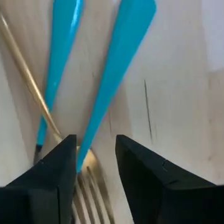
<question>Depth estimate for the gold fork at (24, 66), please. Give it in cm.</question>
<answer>About 12.5 centimeters</answer>
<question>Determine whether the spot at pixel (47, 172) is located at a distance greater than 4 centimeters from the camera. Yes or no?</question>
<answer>Yes</answer>
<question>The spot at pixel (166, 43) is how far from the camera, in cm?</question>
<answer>About 11.9 centimeters</answer>
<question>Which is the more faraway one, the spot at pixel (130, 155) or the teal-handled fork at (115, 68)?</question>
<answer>The teal-handled fork at (115, 68)</answer>
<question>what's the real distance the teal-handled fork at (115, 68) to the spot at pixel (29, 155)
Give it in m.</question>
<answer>About 0.082 meters</answer>
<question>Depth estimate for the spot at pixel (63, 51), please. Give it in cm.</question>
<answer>About 12.0 centimeters</answer>
